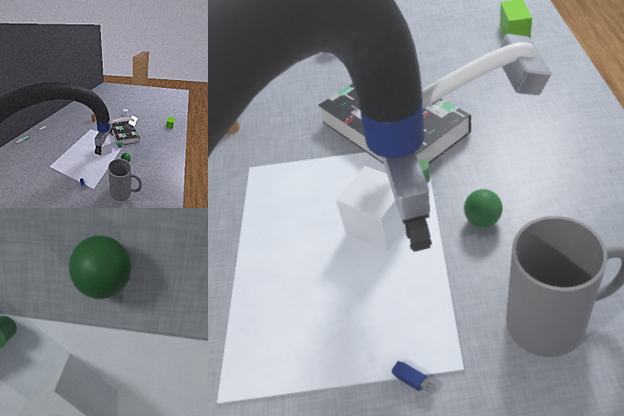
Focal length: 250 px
Q: What distance is the ball located at <99, 267> from the camera at?
A: 0.154 meters.
Q: What distance is pixel <48, 264> from the camera at?
A: 0.198 meters.
Q: What distance is pixel <68, 302> from the camera at?
A: 0.206 meters.
Q: What distance is pixel <197, 412> from the camera at?
A: 0.227 meters.
